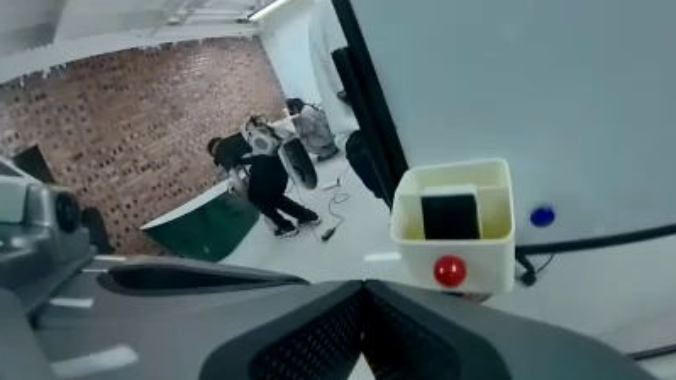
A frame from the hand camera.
(1) How far from the pale whiteboard box at (490, 262) is the eraser at (451, 214)? Measure in centimeters.
Solution: 5.7
(2) The eraser width? Measure in centimeters.
Solution: 5.2
(3) For this image, determine the depth of the pale whiteboard box. Measure in centimeters.
Solution: 20.8
